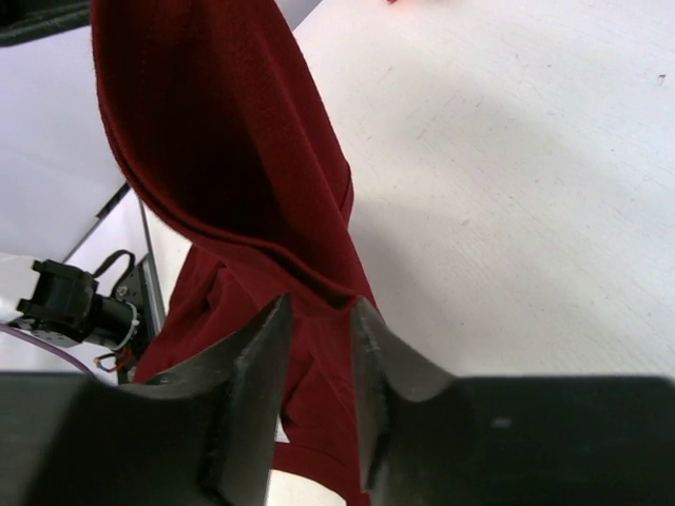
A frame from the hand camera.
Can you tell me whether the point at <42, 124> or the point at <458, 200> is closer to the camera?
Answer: the point at <458, 200>
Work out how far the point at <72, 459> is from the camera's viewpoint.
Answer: 3.2 cm
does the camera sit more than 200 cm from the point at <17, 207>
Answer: no
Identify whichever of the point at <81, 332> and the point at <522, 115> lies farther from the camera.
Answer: the point at <81, 332>
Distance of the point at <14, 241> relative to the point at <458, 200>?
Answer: 79.1 cm
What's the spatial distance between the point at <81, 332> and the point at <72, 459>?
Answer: 54.7 cm
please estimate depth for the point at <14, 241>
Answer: 74.3 cm
